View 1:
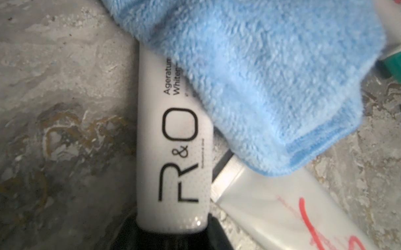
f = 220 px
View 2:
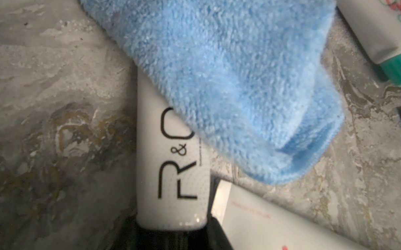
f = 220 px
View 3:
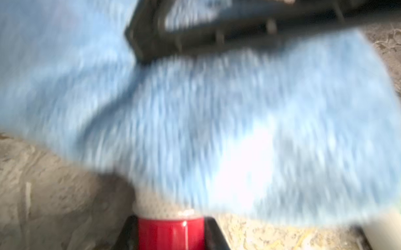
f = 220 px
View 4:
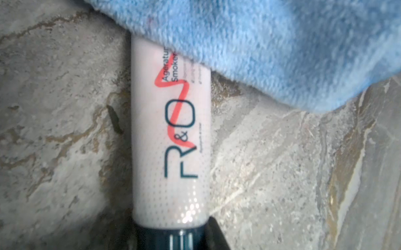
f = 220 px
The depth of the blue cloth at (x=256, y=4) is 82 millimeters.
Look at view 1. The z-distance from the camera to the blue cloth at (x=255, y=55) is 87 millimeters.
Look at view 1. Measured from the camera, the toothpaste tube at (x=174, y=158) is 87 millimeters away.
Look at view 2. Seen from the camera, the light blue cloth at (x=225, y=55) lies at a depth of 91 millimeters.
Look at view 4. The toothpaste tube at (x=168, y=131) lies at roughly 86 millimeters from the camera.
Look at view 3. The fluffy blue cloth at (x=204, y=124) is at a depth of 62 millimeters.
